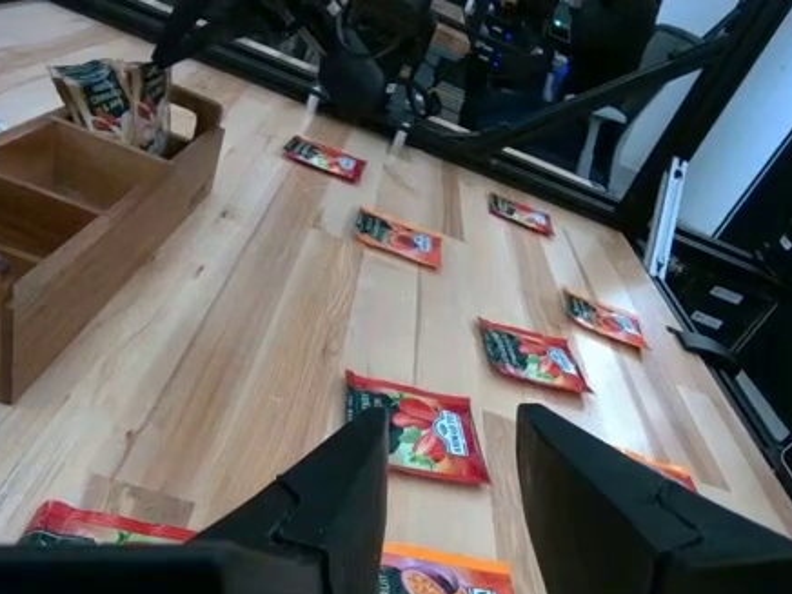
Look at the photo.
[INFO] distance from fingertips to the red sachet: 19.9 cm.
